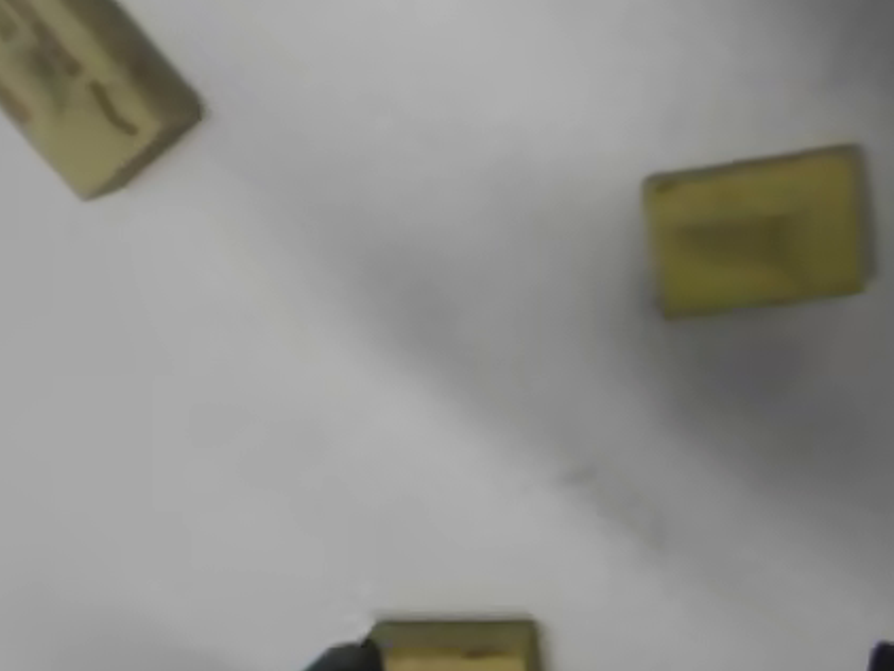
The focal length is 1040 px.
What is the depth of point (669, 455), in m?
0.187
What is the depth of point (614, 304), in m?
0.177
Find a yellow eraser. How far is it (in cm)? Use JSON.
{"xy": [52, 47], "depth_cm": 16.0}
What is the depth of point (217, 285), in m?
0.184
